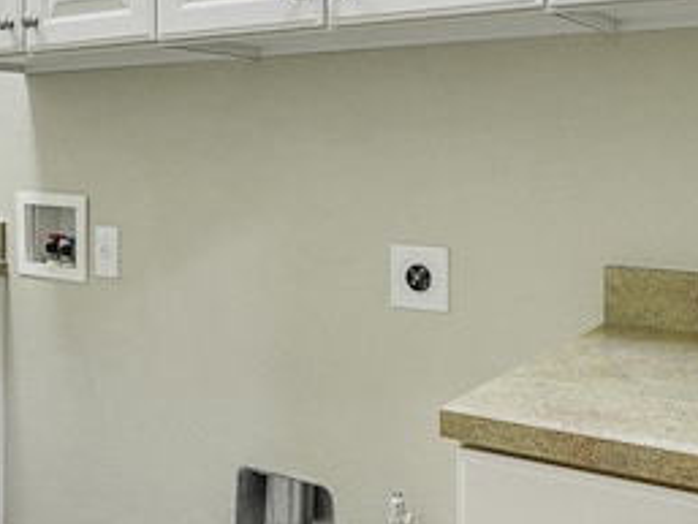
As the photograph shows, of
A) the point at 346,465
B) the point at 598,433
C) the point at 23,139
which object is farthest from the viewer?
the point at 23,139

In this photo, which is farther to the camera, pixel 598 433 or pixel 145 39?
pixel 145 39

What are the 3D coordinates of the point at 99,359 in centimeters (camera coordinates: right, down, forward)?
(-61, 23, 238)

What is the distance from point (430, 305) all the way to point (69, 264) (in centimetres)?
98

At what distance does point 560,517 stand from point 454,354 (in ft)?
2.44

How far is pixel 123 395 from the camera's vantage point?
2.36m

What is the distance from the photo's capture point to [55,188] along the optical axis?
2.40 metres

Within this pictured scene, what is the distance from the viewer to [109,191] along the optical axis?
231cm

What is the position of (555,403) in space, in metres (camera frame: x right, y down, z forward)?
(0.24, 0.16, 1.23)

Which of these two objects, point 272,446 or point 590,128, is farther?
point 272,446

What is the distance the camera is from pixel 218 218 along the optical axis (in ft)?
7.04

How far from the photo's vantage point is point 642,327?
5.54 feet

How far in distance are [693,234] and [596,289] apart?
0.19m

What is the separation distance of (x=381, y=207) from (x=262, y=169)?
296 mm

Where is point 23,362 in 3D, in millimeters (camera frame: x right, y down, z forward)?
(-842, 255, 2527)

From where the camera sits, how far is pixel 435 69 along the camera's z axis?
184 centimetres

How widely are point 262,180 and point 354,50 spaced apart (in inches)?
13.8

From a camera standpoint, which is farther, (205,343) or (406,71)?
(205,343)

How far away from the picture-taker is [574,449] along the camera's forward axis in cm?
112

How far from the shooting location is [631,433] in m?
1.11

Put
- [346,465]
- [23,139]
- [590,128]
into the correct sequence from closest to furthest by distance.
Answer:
[590,128] → [346,465] → [23,139]

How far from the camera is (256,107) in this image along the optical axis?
2061 mm

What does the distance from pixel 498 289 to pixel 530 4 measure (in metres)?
0.60
